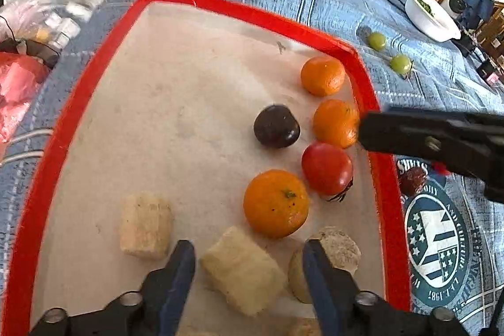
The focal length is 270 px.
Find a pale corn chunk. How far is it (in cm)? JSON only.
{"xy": [242, 269], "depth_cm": 11.5}
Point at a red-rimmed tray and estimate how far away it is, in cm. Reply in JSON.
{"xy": [54, 160], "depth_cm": 11.0}
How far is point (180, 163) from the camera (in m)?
0.15
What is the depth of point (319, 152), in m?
0.16
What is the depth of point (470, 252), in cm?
19.8
